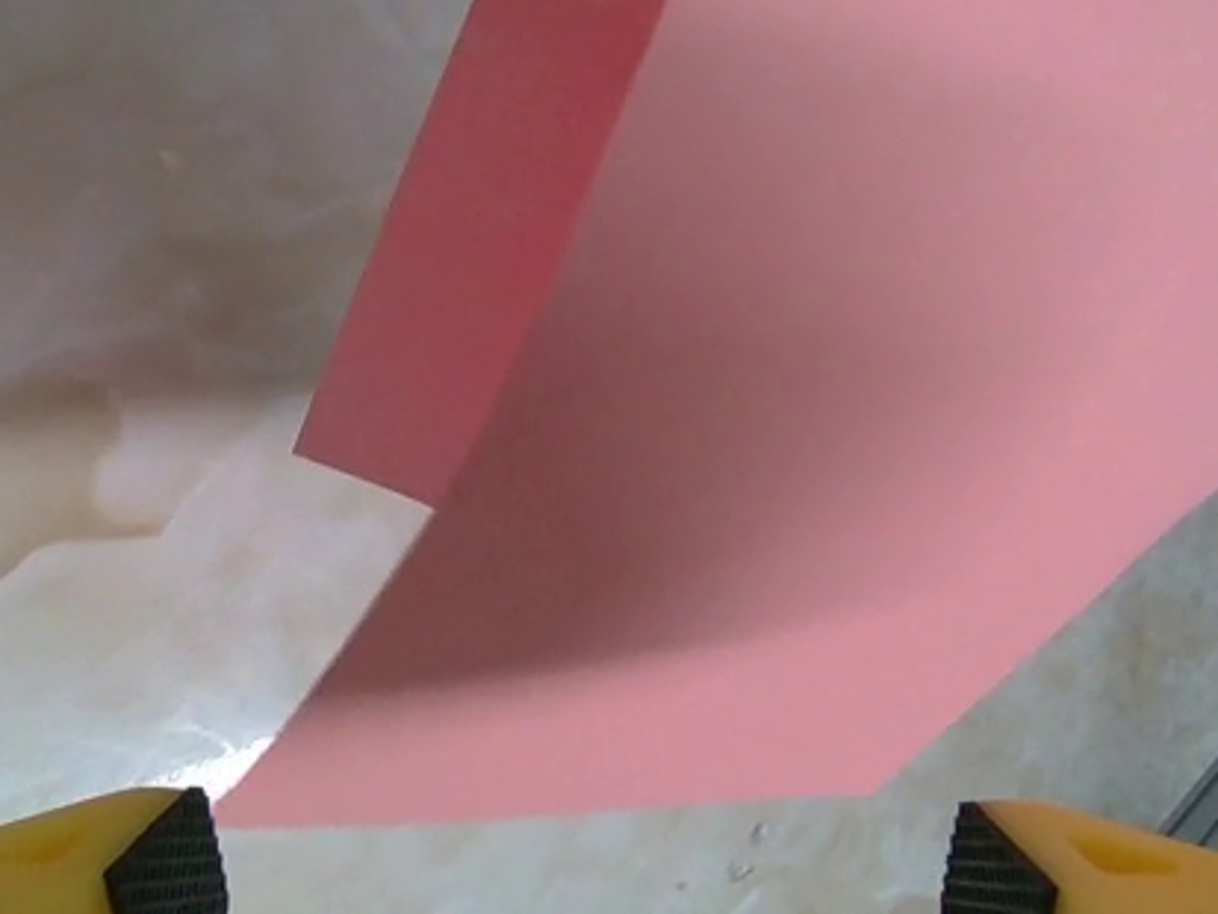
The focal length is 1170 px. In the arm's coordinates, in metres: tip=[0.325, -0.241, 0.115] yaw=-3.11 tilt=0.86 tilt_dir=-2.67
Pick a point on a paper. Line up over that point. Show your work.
Paper: at (918, 302)
Going straight down, the gripper lands at: (62, 607)
Offset right in the picture ≈ 0.021 m
Offset up in the picture ≈ 0.044 m
Picture right, in the arm's axes = (cos(yaw), sin(yaw)) = (cos(-3.11), sin(-3.11)) = (-1.000, -0.032)
Picture up, in the arm's axes = (-sin(yaw), cos(yaw)) = (0.032, -1.000)
Move = offset right * picture right + offset up * picture up = 0.021 * (-1.000, -0.032) + 0.044 * (0.032, -1.000) = (-0.020, -0.045) m
New position = tip + move = (0.325, -0.241) + (-0.020, -0.045) = (0.305, -0.286) m
Length of the move = sqrt((-0.020)^2 + (-0.045)^2) = 0.049 m
Lined up already (within 0.02 m)? 0.049 >= 0.02, so no
